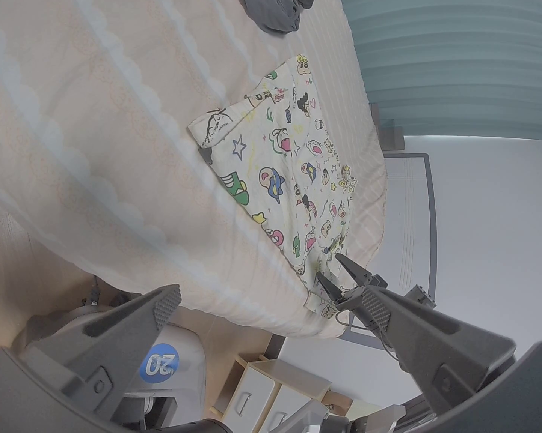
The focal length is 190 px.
I want to know how far the spot at (142, 252) is from the spot at (226, 187).
Options: 6.6 inches | 4.1 inches
4.1 inches

What is the distance between the camera and the spot at (142, 252)?
Options: 6.0 inches | 2.0 inches | 3.4 inches
6.0 inches

which is nearer, the spot at (438, 277) or the spot at (395, 174)
Options: the spot at (395, 174) | the spot at (438, 277)
the spot at (438, 277)

How long would a straight line from the spot at (324, 93) to the spot at (302, 174) be?
Options: 10.6 inches | 15.9 inches
10.6 inches

What distance separates the spot at (153, 334) from the camera?
Options: 2.0 inches | 2.8 inches | 1.4 inches
2.8 inches

Find the depth of the spot at (324, 93).
Options: 107.7 inches | 58.7 inches | 32.0 inches | 17.5 inches
17.5 inches

